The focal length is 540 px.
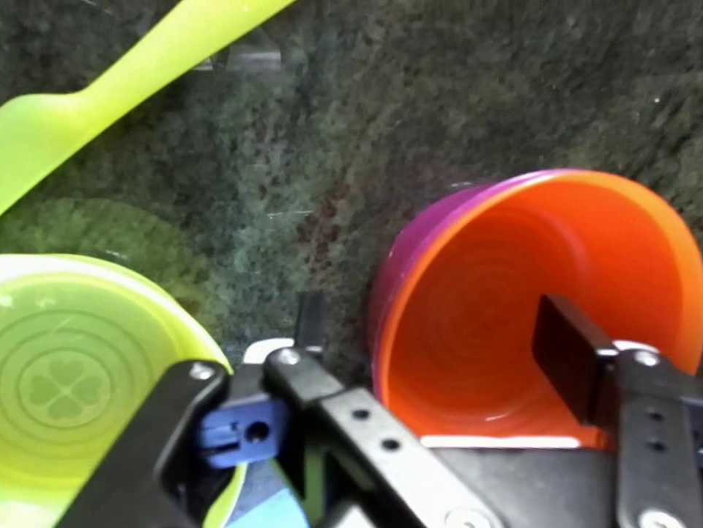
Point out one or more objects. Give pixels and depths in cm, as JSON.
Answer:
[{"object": "orange bowl", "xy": [481, 308], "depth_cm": 23.0}, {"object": "lime knife", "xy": [20, 155], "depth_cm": 16.4}, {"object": "purple bowl", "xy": [411, 246], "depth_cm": 17.7}, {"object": "green bowl", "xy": [42, 389], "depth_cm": 18.3}, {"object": "dark countertop", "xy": [269, 147], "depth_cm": 18.8}]

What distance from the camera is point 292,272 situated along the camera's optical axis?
0.203 meters

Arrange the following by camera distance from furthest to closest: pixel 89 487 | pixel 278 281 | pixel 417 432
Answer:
pixel 417 432 > pixel 278 281 > pixel 89 487

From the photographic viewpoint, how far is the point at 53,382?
0.602 feet

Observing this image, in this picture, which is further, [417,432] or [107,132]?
[417,432]

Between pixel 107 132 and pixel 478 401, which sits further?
pixel 478 401

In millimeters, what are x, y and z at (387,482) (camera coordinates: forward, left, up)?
(76, -5, -31)

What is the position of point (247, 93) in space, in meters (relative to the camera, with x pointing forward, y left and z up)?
(0.181, 0.035, 0.058)

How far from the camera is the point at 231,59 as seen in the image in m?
0.177

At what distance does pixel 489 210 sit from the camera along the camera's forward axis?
0.209 meters

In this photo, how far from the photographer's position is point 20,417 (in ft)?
0.604

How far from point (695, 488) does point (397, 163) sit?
0.148 meters

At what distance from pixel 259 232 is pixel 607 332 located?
0.144m

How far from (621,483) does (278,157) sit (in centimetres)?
14.7

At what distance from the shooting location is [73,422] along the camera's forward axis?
18.9 cm

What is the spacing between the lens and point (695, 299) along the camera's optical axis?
0.192 m

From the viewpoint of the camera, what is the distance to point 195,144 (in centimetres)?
18.1

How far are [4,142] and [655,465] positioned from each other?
0.184m
